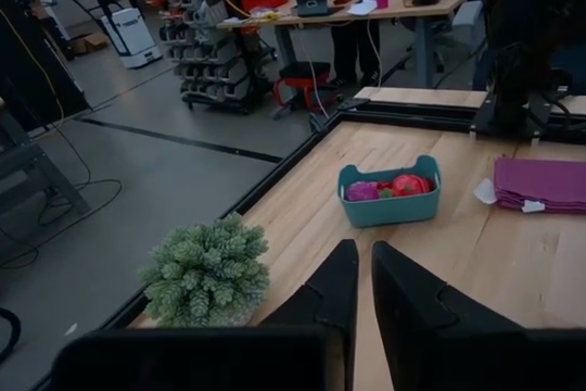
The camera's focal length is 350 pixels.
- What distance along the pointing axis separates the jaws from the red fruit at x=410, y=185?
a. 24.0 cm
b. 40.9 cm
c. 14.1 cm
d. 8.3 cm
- b
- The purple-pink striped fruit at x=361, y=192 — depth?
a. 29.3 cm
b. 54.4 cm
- b
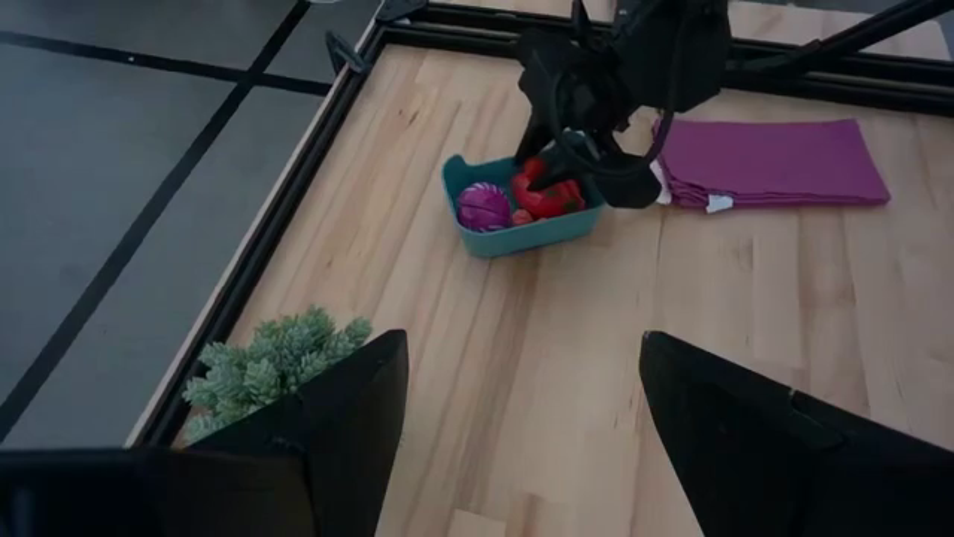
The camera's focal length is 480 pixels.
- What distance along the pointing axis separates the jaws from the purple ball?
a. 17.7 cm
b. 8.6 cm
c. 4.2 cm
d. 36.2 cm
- d
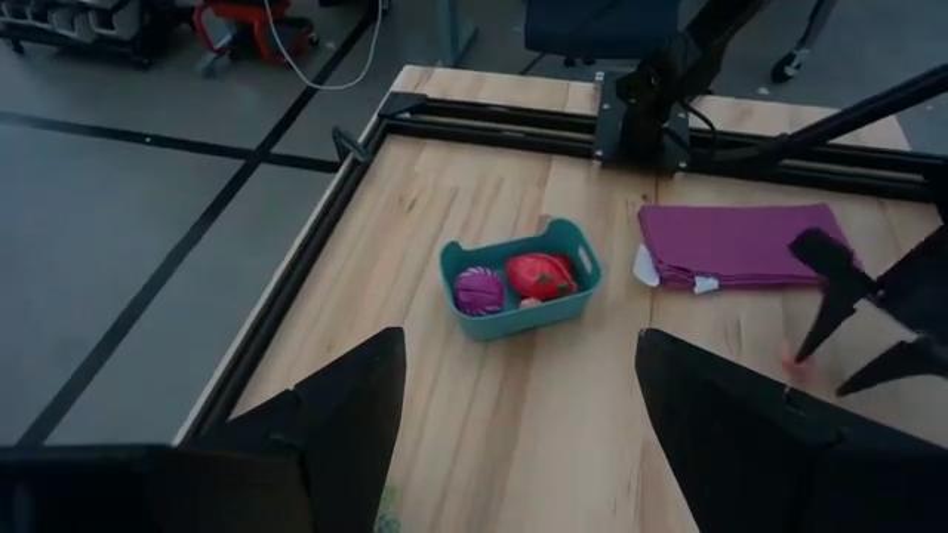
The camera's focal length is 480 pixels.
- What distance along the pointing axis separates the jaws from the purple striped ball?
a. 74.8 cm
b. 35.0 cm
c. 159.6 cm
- b
